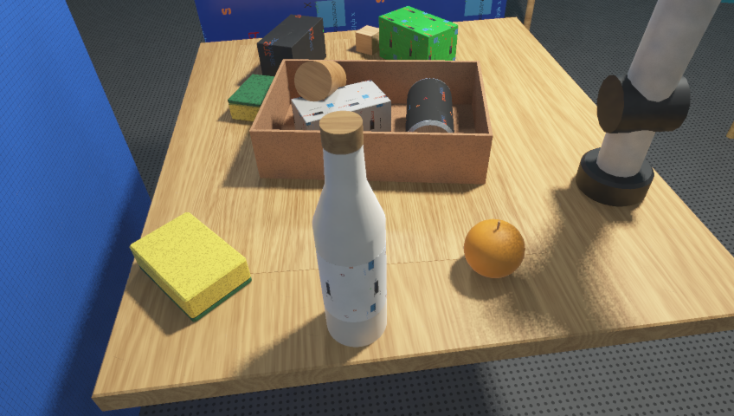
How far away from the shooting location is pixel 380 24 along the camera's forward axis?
89.2 cm

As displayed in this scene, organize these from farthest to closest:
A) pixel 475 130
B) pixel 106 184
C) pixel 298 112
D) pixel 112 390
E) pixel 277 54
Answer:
1. pixel 106 184
2. pixel 277 54
3. pixel 475 130
4. pixel 298 112
5. pixel 112 390

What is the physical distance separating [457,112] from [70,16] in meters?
0.761

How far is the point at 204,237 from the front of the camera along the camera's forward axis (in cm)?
54.2

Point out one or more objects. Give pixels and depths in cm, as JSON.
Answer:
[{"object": "block", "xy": [367, 40], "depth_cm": 92.7}, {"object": "box", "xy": [292, 42], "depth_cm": 81.6}, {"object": "sponge", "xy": [249, 97], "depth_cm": 76.8}, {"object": "bottle", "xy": [350, 237], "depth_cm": 38.0}]

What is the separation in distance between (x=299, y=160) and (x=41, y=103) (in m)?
0.495

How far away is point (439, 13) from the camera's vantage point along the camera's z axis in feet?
3.705

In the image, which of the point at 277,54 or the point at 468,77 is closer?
the point at 468,77

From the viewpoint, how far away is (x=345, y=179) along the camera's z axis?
35.8 cm

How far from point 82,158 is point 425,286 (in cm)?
75.0

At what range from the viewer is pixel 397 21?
2.839ft

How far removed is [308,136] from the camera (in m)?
0.622

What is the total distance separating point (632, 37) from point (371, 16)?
1817 mm

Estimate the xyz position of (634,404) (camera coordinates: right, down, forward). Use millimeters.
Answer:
(564, 413, 1050)

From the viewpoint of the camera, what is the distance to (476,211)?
610 mm

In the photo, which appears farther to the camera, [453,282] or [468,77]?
[468,77]

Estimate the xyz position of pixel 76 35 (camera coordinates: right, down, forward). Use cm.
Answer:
(-56.5, -33.4, 97.0)

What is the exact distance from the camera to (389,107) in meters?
0.678
